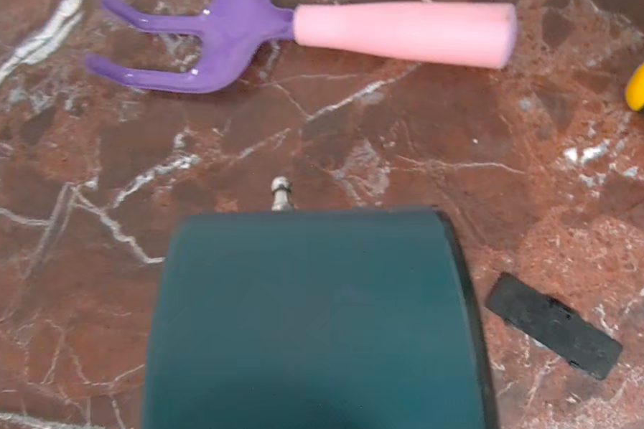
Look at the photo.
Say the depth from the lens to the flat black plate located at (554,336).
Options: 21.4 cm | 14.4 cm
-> 21.4 cm
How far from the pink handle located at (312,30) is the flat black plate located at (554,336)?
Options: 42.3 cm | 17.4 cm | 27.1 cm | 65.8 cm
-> 17.4 cm
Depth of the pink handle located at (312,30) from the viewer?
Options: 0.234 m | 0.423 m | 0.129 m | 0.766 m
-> 0.234 m
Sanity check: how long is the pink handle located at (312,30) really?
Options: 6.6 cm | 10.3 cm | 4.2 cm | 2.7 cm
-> 10.3 cm
